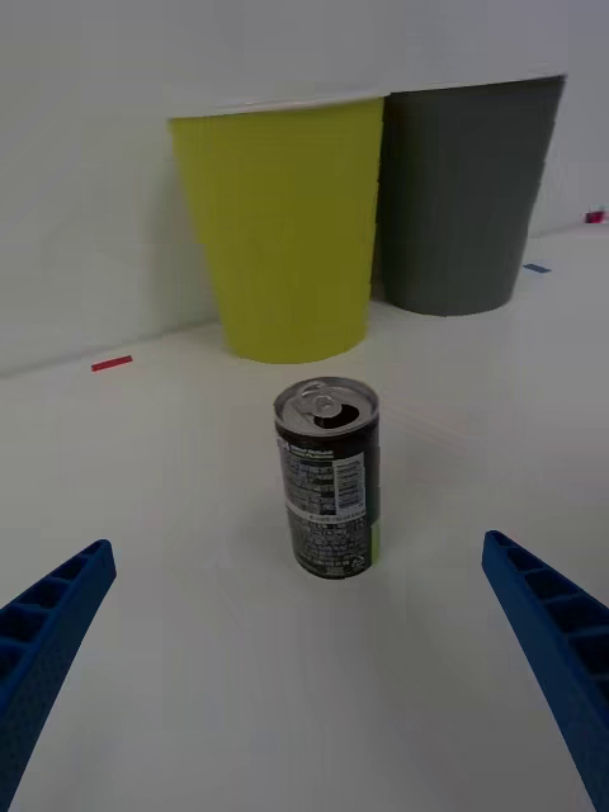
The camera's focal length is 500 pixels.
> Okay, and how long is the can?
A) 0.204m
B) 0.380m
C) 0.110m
C) 0.110m
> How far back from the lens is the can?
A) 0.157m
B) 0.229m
B) 0.229m
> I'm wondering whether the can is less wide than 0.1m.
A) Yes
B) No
A) Yes
